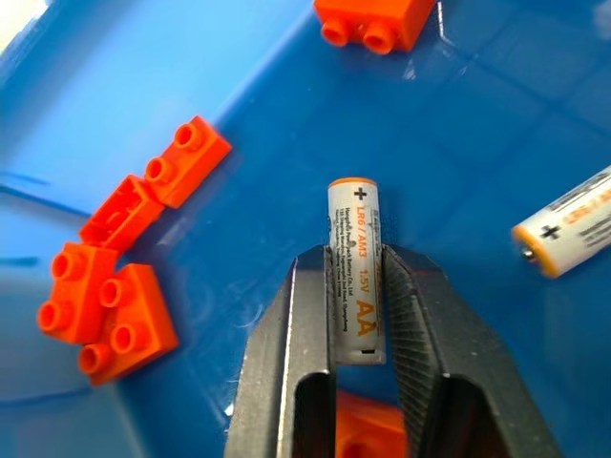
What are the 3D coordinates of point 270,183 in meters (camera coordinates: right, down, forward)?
(-0.010, -0.016, 0.134)

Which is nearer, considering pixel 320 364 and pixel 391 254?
pixel 320 364

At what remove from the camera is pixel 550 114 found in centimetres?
10.4

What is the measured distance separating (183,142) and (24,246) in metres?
0.071

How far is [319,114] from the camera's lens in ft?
0.436

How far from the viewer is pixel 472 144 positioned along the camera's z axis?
0.110 meters

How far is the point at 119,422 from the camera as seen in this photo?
0.128m

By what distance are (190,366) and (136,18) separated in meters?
0.119

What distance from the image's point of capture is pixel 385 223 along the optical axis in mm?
115

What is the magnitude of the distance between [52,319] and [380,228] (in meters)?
0.111

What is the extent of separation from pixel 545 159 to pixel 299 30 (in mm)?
98

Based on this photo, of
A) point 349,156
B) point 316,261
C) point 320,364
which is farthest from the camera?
point 349,156

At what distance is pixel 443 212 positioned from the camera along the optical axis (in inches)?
4.27

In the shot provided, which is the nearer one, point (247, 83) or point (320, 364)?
point (320, 364)

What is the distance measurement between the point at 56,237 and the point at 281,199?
3.64 inches

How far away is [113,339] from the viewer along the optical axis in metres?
0.122

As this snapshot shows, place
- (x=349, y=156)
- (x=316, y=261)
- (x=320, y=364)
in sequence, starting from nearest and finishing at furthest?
(x=320, y=364) < (x=316, y=261) < (x=349, y=156)

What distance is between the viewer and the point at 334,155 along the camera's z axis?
127mm

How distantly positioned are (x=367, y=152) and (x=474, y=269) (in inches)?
1.92

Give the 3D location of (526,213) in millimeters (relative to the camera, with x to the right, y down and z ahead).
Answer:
(60, -4, 99)

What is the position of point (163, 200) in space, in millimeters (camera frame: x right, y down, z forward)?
(-50, -10, 139)

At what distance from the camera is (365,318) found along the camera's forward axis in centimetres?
9.3
